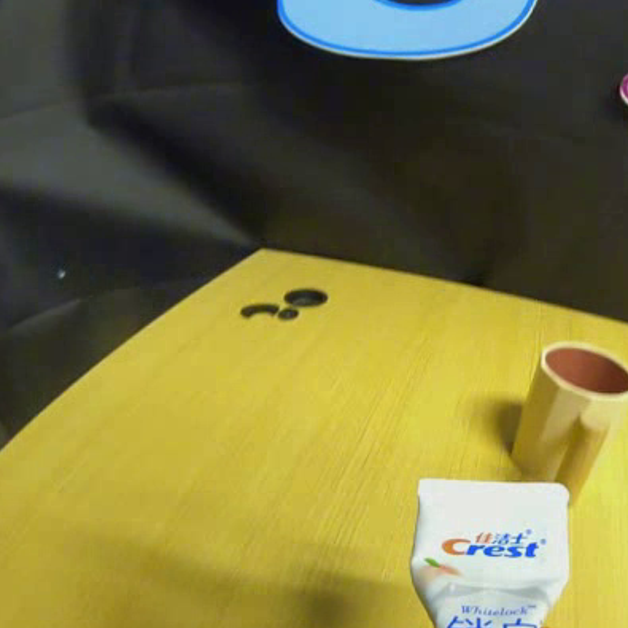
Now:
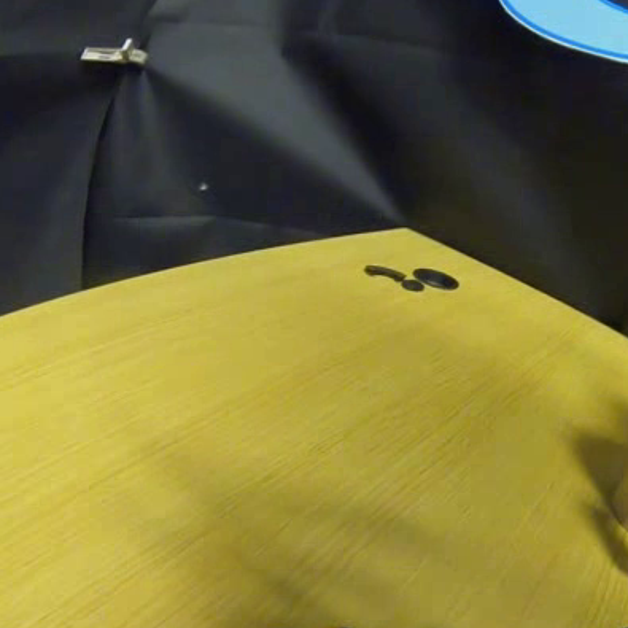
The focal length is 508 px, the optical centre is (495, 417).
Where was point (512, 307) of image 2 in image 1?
[381, 300]
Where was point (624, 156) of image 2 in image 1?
[436, 141]
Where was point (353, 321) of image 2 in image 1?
[252, 371]
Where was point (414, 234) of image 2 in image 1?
[271, 253]
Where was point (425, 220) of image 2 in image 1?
[276, 235]
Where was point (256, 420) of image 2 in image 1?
[221, 491]
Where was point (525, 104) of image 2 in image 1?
[332, 113]
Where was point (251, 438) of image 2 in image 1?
[225, 507]
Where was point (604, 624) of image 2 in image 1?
hidden
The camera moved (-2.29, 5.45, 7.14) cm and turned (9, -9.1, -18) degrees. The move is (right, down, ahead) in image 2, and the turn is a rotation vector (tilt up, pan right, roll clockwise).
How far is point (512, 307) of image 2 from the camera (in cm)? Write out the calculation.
Same point in image 1: (381, 300)
Lens distortion: too large to triangulate
Depth by eye: about 54.7 cm
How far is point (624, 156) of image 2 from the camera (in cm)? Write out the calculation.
Same point in image 1: (436, 141)
Lens distortion: too large to triangulate
Depth by eye: about 47.2 cm
